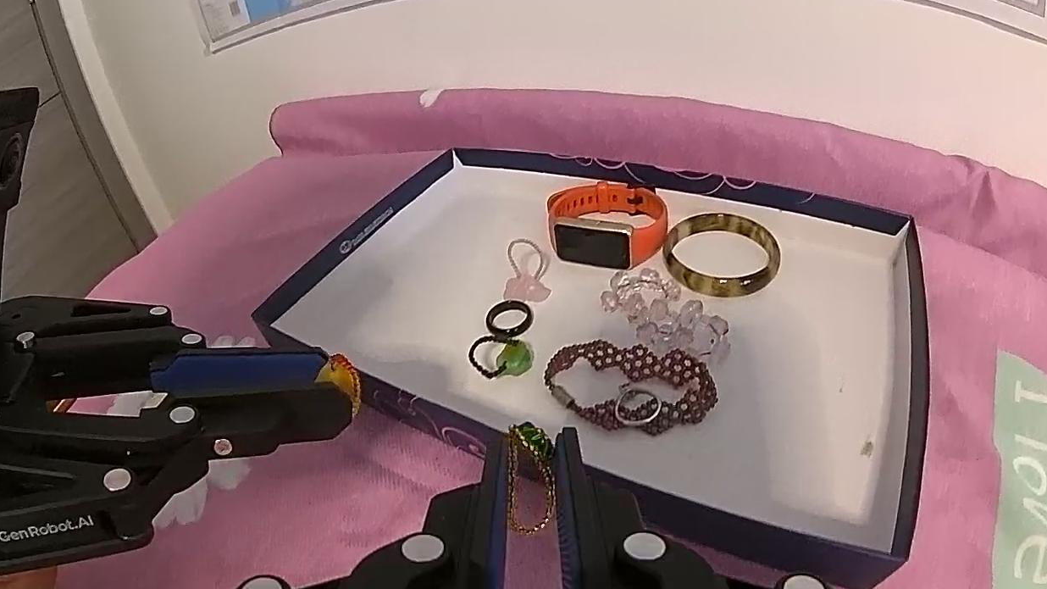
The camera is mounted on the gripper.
Input: i wonder if the orange smartwatch near (611, 245) is wider than 8 centimeters
(yes/no)
Output: No.
Input: Please report the distance between the lens and the orange smartwatch near (611, 245). Answer in centimetres.
Output: 25.5 centimeters.
